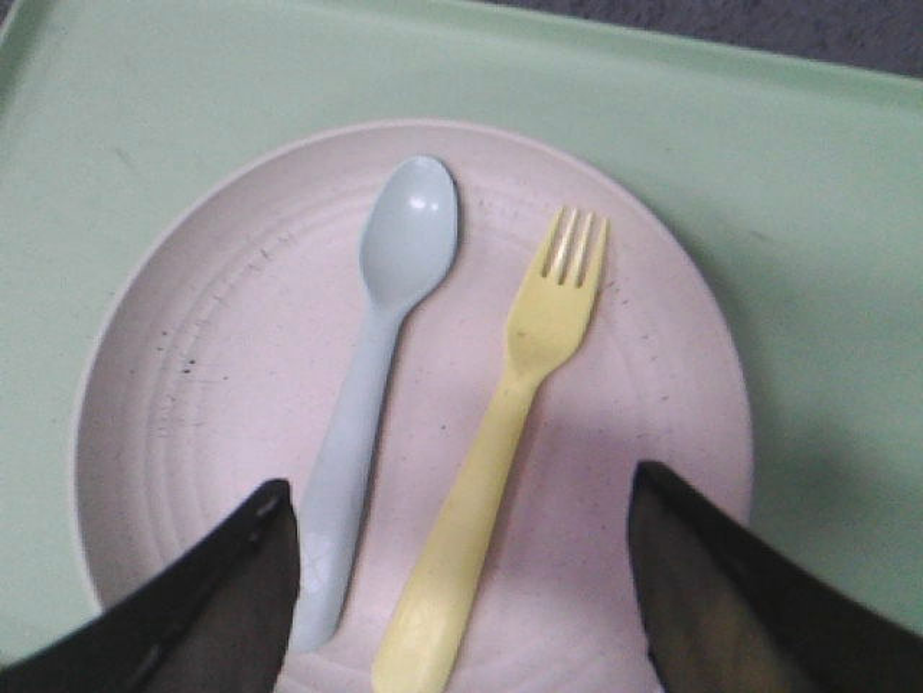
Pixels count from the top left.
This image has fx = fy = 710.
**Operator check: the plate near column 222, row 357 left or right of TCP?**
Pretty sure it's left.

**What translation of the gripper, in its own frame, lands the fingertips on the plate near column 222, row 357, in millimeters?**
You'd move 84 millimetres left, 23 millimetres down and 126 millimetres forward.

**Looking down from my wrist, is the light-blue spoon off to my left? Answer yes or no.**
Yes

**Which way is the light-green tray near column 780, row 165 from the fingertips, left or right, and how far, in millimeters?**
Just about 107 millimetres right.

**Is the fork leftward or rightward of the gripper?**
It's right for the fork.

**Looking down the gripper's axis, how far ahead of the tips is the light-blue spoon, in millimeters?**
142 millimetres in the pointing direction.

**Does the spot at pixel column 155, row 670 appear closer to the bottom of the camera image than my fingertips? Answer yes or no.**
Yes.

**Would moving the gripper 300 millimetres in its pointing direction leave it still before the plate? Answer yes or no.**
No

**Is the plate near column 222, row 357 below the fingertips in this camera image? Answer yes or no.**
No.

